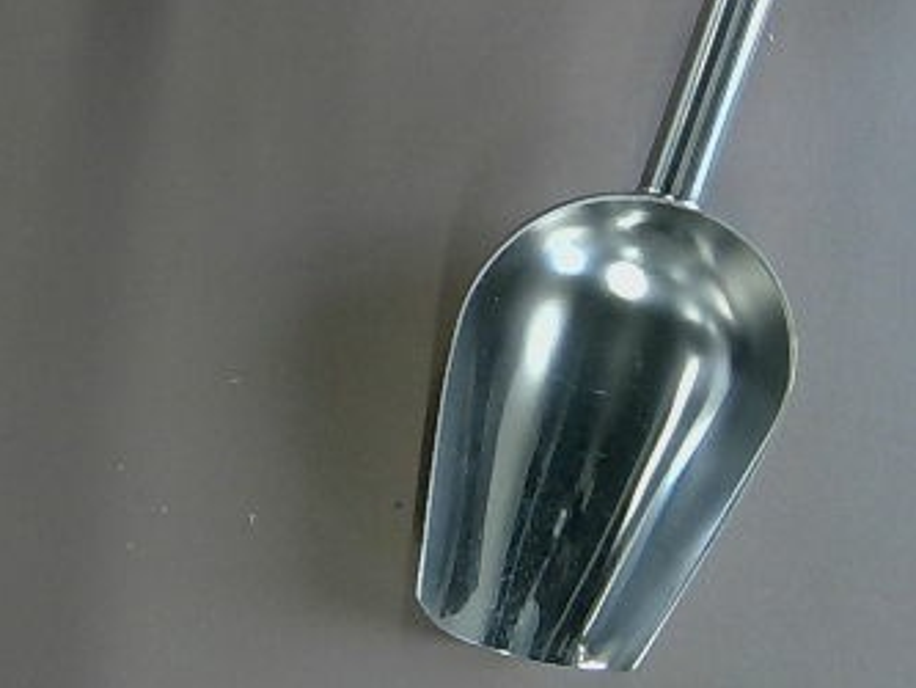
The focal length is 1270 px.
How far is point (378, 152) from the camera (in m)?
0.402
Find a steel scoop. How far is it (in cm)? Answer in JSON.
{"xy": [617, 381], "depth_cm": 37.8}
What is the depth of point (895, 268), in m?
0.408
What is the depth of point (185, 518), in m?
0.393
